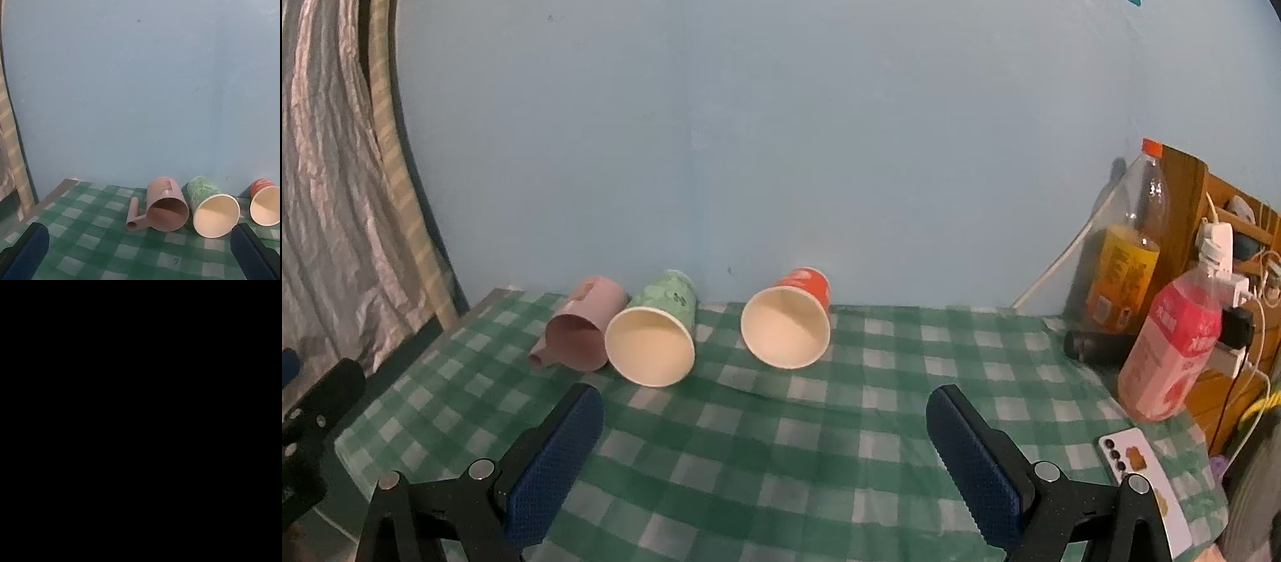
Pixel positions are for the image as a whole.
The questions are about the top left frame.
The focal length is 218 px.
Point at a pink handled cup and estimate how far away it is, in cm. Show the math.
Location: (167, 210)
Endpoints: (157, 230), (159, 177)
Size in pixels = √((159 - 157)² + (230 - 177)²) = 53 px
True size ≈ 10.2 cm
Distance = focal length × true size / size in pixels = 218 × 10.2 / 53 = 42.0 cm
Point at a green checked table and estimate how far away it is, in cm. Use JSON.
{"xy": [140, 279], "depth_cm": 27.4}
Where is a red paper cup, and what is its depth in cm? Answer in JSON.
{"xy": [269, 203], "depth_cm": 39.4}
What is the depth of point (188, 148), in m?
0.476
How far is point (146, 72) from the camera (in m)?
0.437
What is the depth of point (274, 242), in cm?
32.8
